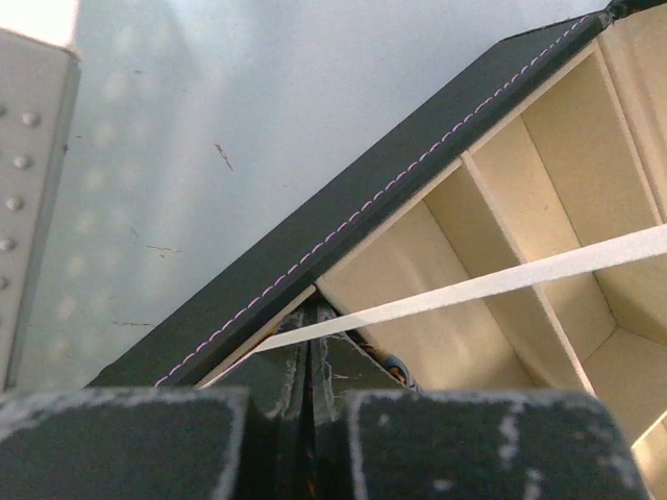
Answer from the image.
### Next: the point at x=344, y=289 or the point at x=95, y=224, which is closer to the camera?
the point at x=95, y=224

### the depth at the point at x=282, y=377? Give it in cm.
8.0 centimeters

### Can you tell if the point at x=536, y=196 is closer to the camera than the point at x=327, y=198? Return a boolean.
false

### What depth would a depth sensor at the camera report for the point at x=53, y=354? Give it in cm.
15.0 centimeters

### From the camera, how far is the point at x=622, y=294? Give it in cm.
23.1 centimeters

